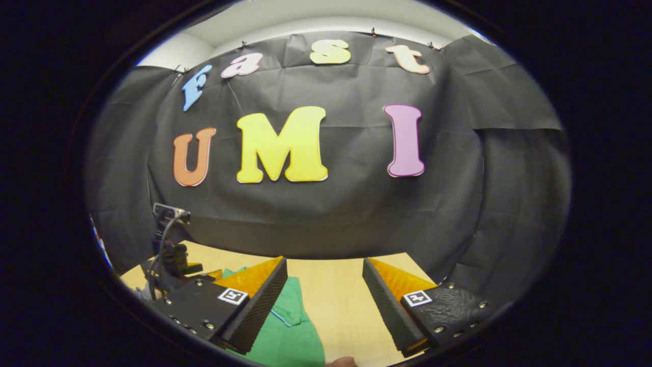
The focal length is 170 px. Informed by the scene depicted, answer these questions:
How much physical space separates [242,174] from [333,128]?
39.9 cm

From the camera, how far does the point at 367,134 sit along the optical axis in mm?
558

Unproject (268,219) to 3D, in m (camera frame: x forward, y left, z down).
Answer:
(0.579, 0.220, 0.138)

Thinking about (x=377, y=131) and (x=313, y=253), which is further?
(x=313, y=253)

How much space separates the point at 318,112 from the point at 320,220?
459 mm

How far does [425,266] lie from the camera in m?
0.60

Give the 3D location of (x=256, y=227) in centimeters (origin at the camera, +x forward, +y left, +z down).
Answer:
(58.1, 27.4, 17.7)

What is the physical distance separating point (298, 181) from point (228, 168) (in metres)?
0.30

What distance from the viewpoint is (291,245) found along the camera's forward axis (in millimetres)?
595

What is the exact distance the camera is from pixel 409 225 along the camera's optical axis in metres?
0.59

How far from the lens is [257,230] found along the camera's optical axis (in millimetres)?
583

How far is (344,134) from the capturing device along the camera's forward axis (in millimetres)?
562

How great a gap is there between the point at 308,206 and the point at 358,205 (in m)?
0.18

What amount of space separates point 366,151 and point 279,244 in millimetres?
523

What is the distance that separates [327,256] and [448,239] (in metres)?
0.57

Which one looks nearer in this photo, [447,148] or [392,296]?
[392,296]

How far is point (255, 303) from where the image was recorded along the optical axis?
0.207ft

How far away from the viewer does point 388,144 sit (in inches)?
21.69

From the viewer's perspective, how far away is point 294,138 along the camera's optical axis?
560 millimetres

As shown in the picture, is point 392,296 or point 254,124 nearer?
point 392,296

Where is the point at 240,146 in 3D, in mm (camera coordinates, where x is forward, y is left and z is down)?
(566, 342, -185)
